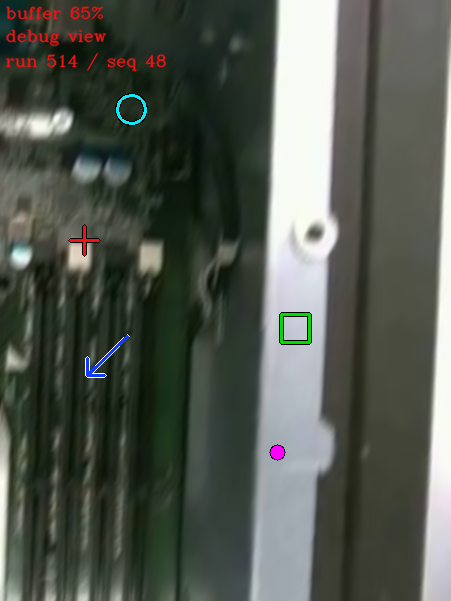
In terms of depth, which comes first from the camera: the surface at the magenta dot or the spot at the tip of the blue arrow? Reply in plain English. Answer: Going with the surface at the magenta dot.
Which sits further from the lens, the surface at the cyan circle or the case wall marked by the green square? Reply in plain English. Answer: The surface at the cyan circle, it's more distant.
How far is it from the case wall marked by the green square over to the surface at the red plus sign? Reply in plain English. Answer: Somewhere around 6.0 inches.
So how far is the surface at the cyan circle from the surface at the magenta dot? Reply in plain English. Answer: 6.6 inches
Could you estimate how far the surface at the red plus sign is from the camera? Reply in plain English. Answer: Looks like 8.8 inches.
